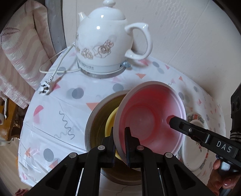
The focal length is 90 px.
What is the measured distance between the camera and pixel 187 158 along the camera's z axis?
0.17m

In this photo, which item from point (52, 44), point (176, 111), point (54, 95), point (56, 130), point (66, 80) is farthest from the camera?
point (52, 44)

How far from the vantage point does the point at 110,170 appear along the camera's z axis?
121 millimetres

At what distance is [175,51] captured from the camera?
0.873ft

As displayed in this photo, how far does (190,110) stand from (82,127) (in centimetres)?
33.7

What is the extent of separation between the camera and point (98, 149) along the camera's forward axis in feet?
0.25

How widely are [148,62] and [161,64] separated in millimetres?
63

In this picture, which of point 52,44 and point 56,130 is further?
point 52,44

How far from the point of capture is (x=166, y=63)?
329 mm

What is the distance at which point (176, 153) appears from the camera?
106mm

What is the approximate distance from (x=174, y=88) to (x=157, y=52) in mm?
155

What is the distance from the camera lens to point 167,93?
0.12 m

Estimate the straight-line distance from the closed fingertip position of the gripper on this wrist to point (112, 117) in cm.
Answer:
3.6

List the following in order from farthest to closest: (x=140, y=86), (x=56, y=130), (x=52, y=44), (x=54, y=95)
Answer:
(x=52, y=44), (x=54, y=95), (x=56, y=130), (x=140, y=86)

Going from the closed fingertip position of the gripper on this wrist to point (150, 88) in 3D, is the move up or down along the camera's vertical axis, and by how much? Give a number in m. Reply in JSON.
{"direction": "up", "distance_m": 0.056}

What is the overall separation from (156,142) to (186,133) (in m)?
0.06

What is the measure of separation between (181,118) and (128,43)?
182mm

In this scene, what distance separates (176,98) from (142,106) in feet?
0.19

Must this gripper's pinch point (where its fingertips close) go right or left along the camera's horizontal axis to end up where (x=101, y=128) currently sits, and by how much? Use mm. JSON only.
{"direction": "left", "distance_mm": 32}

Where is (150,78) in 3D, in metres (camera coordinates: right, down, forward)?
(0.096, -0.083, 0.270)

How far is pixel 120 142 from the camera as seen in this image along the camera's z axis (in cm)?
8.7

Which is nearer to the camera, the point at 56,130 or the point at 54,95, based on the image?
the point at 56,130

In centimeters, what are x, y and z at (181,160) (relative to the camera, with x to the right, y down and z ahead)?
(14.7, 13.2, 15.5)

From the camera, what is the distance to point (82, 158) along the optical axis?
68mm

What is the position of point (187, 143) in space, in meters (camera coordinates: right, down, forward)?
(0.195, 0.112, 0.195)

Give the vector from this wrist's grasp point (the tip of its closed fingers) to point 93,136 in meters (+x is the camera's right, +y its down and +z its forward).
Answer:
(-0.042, 0.016, 0.009)

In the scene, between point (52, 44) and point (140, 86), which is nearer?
point (140, 86)
